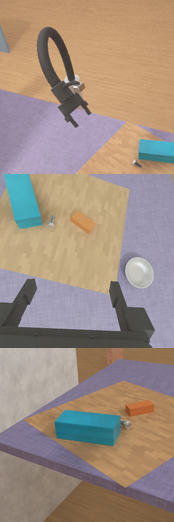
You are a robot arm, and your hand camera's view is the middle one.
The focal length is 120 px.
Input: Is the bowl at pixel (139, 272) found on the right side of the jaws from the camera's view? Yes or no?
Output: yes
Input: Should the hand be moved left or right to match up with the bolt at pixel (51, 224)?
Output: left
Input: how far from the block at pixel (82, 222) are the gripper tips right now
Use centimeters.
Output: 28.2 cm
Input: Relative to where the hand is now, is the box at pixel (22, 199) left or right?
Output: left
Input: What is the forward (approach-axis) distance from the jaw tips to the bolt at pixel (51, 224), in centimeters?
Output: 25.6 cm
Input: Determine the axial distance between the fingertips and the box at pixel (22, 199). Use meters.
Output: 0.260 m
